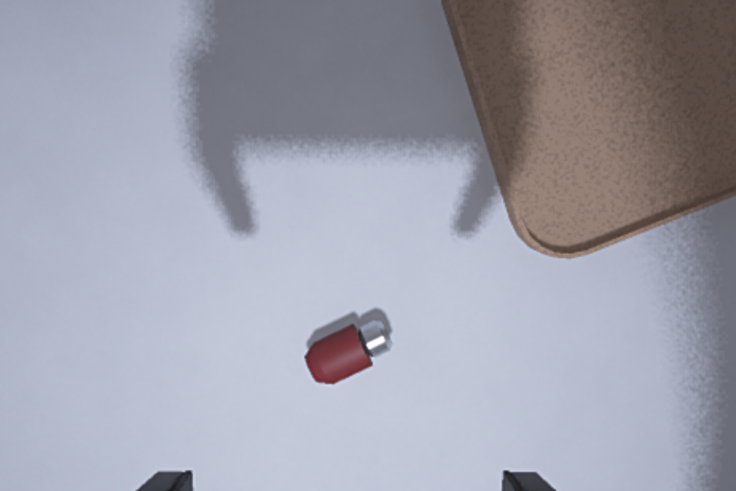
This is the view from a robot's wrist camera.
Q1. How much more forward travel do the fingers need to be level with the plug?
A1. Approximately 126 millimetres.

Q2. How much more forward travel do the fingers need to be level with the tray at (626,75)?
A2. Approximately 145 millimetres.

Q3. How much more forward travel do the fingers need to be level with the surface at (316,200)?
A3. Approximately 146 millimetres.

Q4. How much more forward travel do the fingers need to be level with the surface at (378,490)?
A4. Approximately 155 millimetres.

Q5. Calculate the gripper-frame translation, excluding approach, that aligns the gripper with the tray.
A5. Right: 135 millimetres and up: 131 millimetres.

